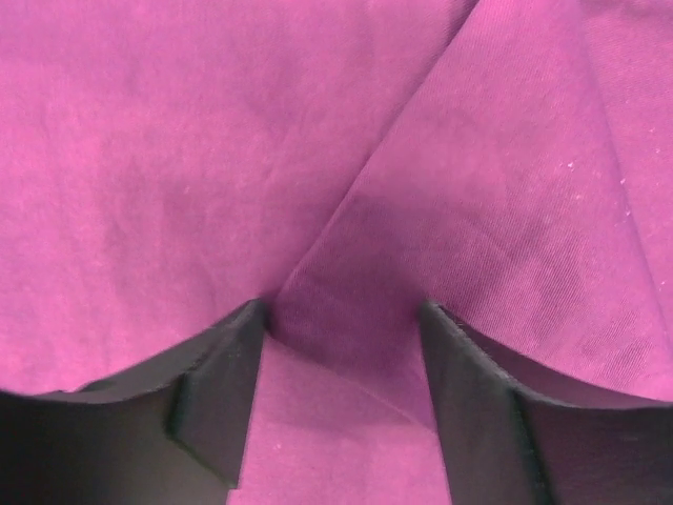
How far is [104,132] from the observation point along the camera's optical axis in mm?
143

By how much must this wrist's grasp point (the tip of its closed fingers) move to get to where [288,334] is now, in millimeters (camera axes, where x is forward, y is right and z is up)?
(14, -21, -12)

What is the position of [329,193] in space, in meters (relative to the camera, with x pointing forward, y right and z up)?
(0.148, -0.006, 0.024)

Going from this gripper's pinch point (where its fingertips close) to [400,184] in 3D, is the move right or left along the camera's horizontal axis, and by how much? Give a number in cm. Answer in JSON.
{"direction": "right", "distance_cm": 2.1}

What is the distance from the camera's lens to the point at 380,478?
191 millimetres

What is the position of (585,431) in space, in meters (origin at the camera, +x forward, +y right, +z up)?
(0.049, 0.029, -0.021)

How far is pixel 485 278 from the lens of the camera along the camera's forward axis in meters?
0.159

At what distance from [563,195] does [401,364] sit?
8.7 cm

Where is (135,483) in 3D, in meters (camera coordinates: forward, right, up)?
(0.063, -0.032, -0.034)

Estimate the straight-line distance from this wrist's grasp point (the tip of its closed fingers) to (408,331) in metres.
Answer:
0.031

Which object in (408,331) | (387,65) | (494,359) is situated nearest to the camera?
(494,359)

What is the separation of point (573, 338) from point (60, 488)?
17.4cm

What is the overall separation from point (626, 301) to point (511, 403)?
0.127 meters

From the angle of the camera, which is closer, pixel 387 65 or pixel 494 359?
pixel 494 359

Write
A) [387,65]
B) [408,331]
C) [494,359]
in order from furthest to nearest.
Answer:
[408,331], [387,65], [494,359]

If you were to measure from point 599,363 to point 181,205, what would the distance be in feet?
0.588

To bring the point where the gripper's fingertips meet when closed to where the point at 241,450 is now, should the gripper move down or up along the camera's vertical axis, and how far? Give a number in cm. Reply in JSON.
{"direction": "down", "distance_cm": 3.6}

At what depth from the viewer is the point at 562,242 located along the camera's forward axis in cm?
15.4

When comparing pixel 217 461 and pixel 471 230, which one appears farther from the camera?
pixel 471 230

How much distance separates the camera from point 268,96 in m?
0.139

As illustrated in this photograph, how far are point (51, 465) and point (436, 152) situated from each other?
132mm

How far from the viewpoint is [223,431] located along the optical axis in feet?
0.322

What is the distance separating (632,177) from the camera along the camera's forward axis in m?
0.145

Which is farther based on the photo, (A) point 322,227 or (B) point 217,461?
(A) point 322,227

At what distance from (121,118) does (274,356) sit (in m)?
0.106

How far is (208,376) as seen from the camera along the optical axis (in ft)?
0.289

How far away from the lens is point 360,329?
163 mm
